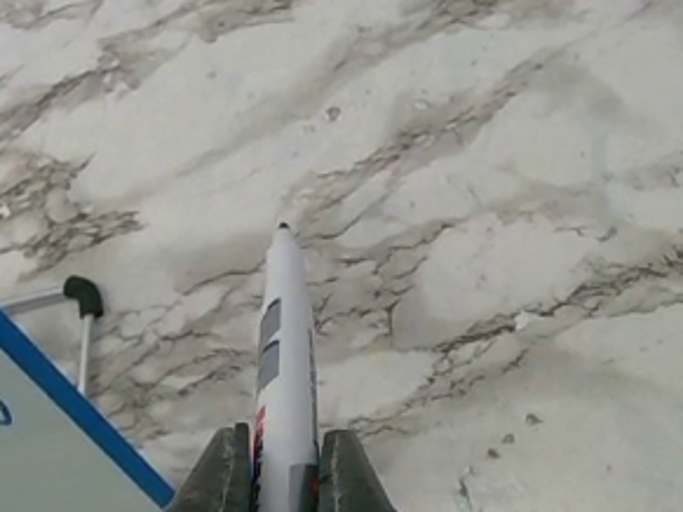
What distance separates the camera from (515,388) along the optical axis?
330 millimetres

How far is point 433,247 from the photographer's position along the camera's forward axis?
1.201ft

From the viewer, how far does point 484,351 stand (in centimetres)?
34.0

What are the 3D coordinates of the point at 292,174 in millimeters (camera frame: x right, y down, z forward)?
(-22, -35, 408)

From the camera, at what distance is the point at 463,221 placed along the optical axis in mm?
365

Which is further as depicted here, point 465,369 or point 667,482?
point 465,369

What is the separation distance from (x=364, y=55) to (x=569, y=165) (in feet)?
0.37

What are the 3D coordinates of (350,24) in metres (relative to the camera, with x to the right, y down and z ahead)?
(0.004, -0.105, 0.429)

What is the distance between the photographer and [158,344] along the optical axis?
402 mm

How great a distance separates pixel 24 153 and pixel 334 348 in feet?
0.73

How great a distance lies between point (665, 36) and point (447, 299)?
5.20 inches

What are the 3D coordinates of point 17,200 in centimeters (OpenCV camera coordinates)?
(-16.6, -2.8, 47.4)

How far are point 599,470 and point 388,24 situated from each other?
0.22 meters

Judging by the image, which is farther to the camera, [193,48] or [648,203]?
[193,48]

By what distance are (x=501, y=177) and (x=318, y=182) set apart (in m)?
0.08

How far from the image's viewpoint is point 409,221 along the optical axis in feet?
1.23

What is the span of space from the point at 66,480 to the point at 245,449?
0.513 feet

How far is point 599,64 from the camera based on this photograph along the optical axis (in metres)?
0.37

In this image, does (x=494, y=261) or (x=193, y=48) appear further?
(x=193, y=48)

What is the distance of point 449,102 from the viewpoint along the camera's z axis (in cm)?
39.1

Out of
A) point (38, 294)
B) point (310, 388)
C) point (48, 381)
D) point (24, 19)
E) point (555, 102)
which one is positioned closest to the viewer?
point (310, 388)

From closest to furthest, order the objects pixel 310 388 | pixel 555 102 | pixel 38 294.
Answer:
1. pixel 310 388
2. pixel 555 102
3. pixel 38 294

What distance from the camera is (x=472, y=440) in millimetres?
329
